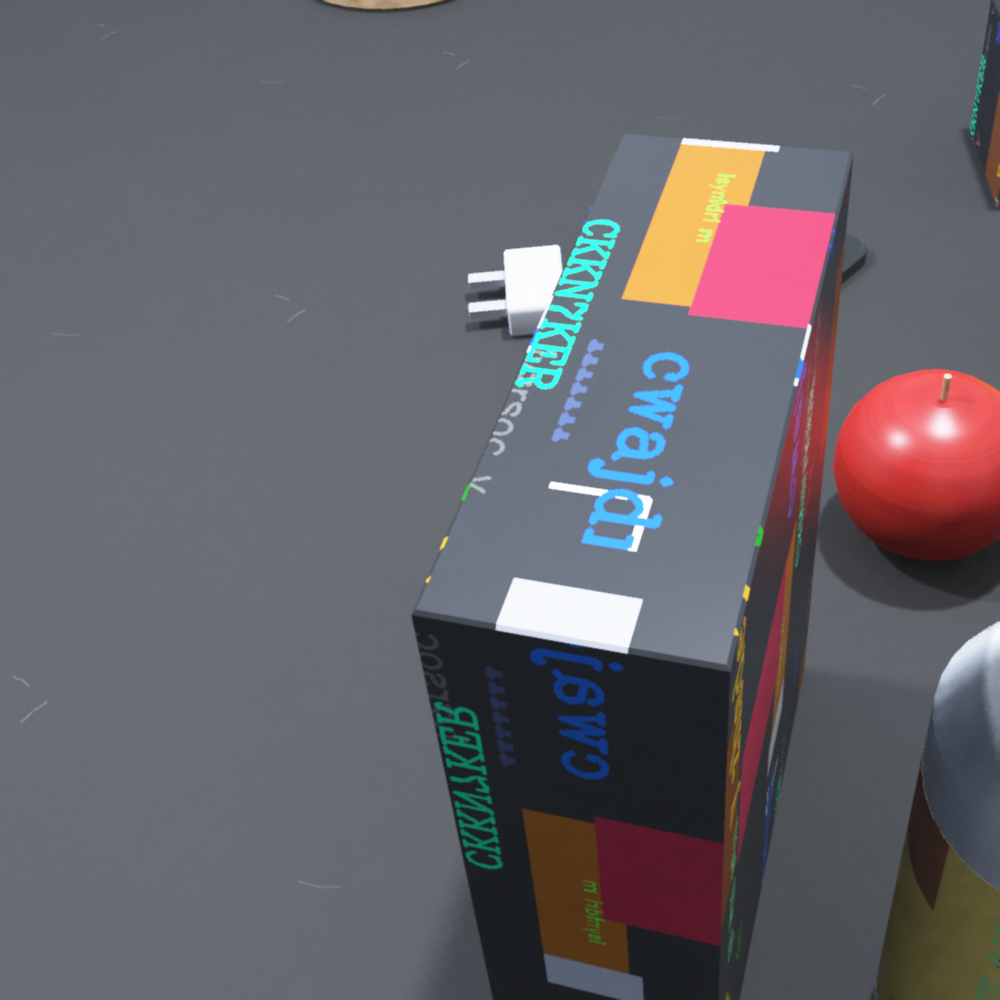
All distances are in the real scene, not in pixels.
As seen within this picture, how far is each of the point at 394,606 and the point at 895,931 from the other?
234 mm

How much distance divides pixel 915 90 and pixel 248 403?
396mm

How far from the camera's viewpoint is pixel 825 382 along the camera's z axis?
381mm

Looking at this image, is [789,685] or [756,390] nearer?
[756,390]

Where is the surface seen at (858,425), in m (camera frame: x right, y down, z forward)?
(0.128, -0.027, 0.510)

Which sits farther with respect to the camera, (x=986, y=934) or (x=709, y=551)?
(x=986, y=934)

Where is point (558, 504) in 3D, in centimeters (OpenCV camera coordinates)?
(1.1, 0.1, 27.8)

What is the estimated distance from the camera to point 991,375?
599 millimetres

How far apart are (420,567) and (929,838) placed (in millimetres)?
267

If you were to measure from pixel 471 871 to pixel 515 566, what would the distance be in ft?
0.309

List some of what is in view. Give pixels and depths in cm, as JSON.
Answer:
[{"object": "charger", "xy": [522, 287], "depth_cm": 64.2}]

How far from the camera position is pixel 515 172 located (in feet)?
2.429

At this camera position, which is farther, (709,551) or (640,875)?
(640,875)

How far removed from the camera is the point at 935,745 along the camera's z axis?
310 millimetres

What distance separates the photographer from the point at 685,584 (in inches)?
10.26

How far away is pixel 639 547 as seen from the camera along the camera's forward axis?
26.8 centimetres

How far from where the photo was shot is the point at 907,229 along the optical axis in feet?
2.216

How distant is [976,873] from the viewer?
309 millimetres
